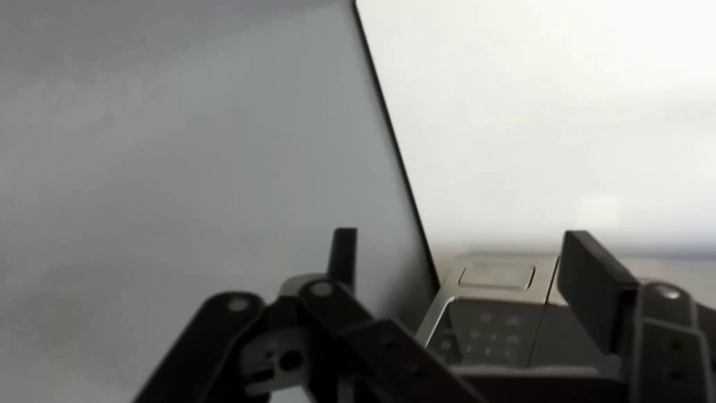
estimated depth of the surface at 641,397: 7.7 cm.
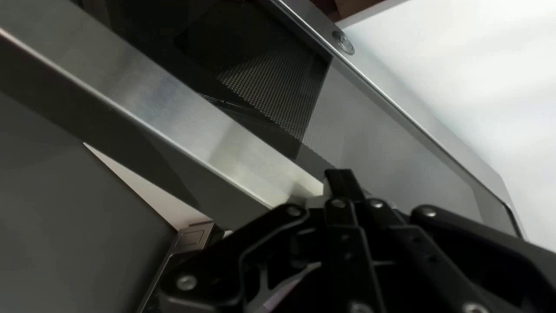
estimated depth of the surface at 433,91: 41.1 cm.
